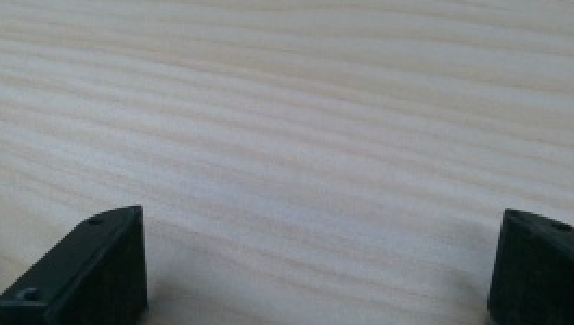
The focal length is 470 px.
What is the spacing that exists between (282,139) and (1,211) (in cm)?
7.2

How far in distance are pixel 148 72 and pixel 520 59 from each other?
0.111 metres

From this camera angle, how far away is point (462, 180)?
0.120 m

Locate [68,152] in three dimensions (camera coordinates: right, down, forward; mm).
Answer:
(-57, -2, 122)

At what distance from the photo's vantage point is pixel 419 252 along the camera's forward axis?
4.27 inches

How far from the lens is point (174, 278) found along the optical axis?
0.103 m

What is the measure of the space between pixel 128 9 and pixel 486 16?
0.376ft

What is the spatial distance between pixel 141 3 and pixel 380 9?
0.253 feet

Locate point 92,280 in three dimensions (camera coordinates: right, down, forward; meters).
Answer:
(-0.028, 0.017, 0.065)

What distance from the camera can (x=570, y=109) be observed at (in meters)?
0.135

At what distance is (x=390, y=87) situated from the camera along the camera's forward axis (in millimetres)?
137

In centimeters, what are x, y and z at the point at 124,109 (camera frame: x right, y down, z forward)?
(-4.5, -1.4, 13.0)

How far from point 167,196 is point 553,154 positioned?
100mm

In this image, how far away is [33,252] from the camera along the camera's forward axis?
0.346 ft

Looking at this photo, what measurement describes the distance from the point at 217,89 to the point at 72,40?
50mm

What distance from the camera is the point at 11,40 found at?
0.145m

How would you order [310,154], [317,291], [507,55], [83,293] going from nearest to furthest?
[83,293], [317,291], [310,154], [507,55]

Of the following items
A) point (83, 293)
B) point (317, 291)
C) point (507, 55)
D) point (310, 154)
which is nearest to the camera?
point (83, 293)

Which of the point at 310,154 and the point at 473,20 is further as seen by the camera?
the point at 473,20

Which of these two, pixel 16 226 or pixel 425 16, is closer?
pixel 16 226

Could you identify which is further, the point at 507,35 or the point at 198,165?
the point at 507,35

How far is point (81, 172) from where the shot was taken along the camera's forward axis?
0.118 m

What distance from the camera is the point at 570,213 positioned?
11.6 centimetres
